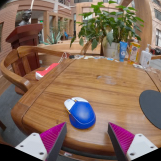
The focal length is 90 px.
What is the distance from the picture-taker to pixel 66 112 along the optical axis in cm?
23.4

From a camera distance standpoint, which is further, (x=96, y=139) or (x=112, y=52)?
(x=112, y=52)

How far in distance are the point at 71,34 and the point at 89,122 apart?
7632 mm

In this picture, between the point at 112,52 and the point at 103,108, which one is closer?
the point at 103,108

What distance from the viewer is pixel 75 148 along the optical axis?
16.2 centimetres

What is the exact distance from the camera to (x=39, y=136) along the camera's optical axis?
9.0 cm

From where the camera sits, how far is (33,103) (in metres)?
0.266

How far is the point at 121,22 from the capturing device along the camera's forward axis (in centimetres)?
72.2

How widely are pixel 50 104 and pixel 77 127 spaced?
0.123m

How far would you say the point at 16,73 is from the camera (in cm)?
77.3

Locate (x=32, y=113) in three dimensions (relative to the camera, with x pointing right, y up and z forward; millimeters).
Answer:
(-152, -96, 228)

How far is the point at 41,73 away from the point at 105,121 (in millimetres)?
682

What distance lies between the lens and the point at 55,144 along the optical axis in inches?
3.25

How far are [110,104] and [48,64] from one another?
2.259 m

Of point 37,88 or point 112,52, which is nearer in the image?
point 37,88

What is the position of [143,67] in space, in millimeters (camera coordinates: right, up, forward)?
(457, 113, 518)

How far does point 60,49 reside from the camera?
7.475ft
